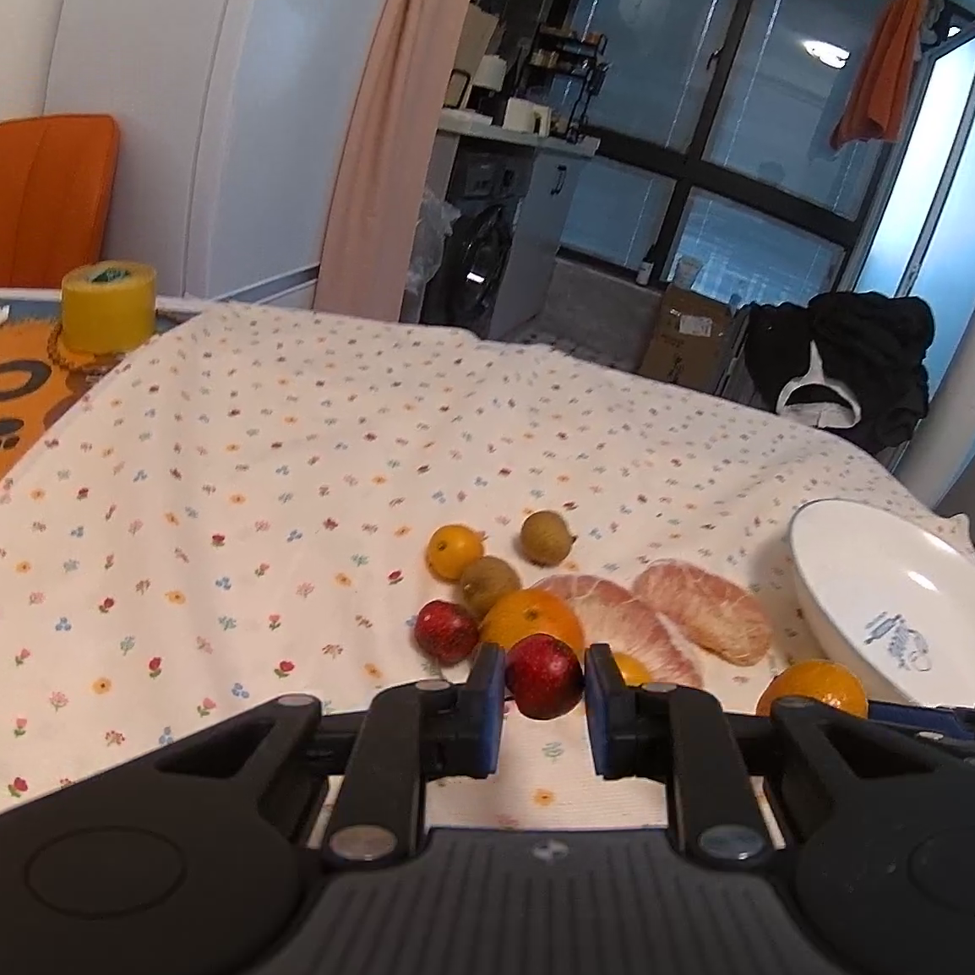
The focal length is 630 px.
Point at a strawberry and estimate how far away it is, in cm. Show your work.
Pixel: (544, 677)
Edge pixels: (545, 634), (545, 720)
Size in pixels = 720 - 634 = 86 px
True size ≈ 2.0 cm
Depth = focal length * true size / size in pixels = 630 * 2.0 / 86 = 14.7 cm
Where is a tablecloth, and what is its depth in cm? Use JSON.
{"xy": [259, 470], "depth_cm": 31.0}
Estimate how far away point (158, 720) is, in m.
0.178
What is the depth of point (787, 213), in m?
2.410
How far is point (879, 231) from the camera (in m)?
2.106
